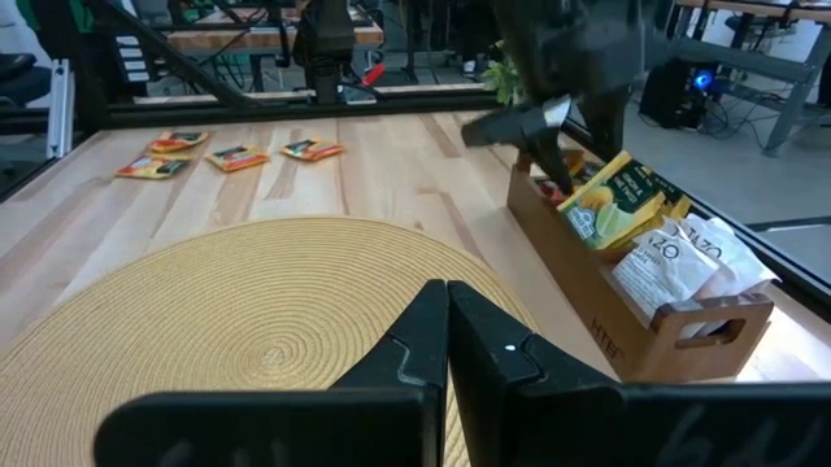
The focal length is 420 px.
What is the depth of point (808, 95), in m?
2.593
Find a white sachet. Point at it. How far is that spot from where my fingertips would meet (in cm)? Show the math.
Where the fingertips would meet: at (454, 304), depth ≈ 10.9 cm
White sachet: at (662, 273), depth ≈ 25.5 cm
Ahead = object depth - fingertip depth = 25.5 - 10.9 = 14.6 cm
Right of the fingertips ≈ 14.1 cm
Down from the fingertips ≈ 0.6 cm
Straight-line distance = sqrt(ahead^2 + right^2 + down^2) = sqrt(14.6^2 + 14.1^2 + 0.6^2) = 20.3 cm
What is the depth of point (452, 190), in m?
0.494
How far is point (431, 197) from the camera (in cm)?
47.8
